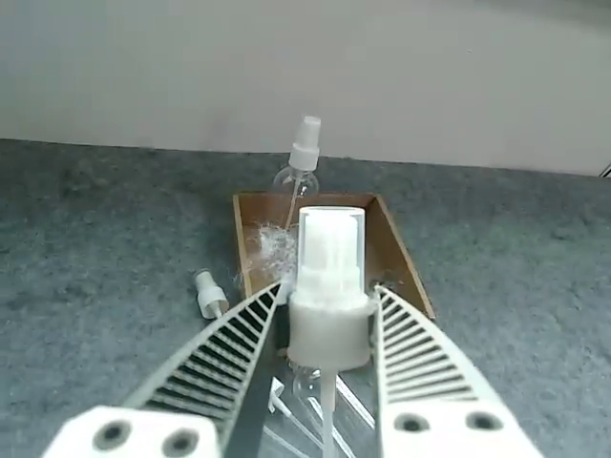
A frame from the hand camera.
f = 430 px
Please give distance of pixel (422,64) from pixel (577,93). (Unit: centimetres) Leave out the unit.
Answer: 22.3
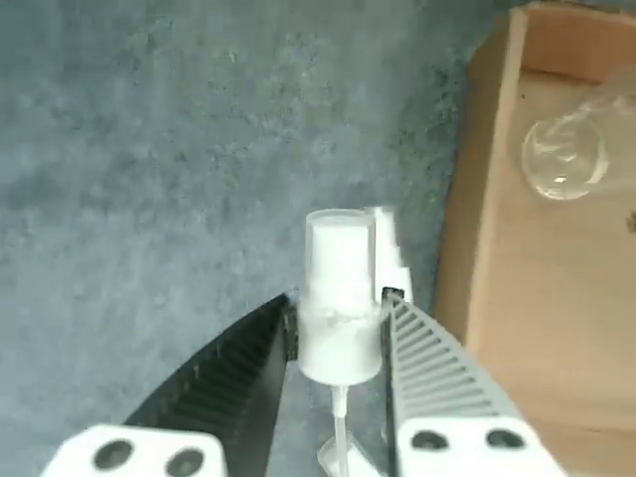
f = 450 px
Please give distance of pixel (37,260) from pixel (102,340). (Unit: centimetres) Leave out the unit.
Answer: 4.2
